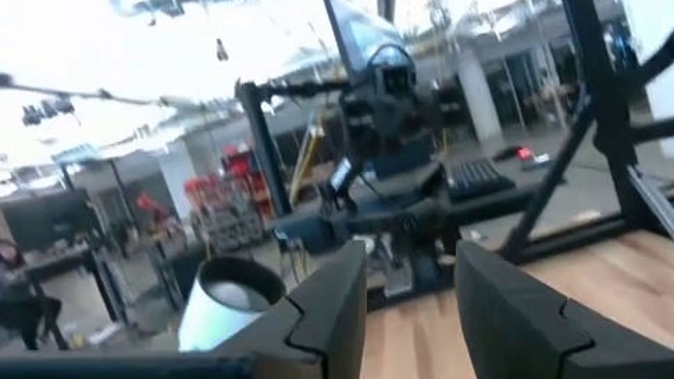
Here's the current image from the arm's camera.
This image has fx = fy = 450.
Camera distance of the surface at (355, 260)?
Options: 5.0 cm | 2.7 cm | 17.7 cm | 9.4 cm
9.4 cm

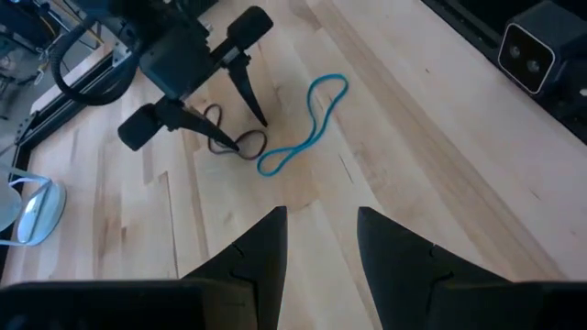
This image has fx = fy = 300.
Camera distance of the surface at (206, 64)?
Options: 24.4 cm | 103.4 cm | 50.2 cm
24.4 cm

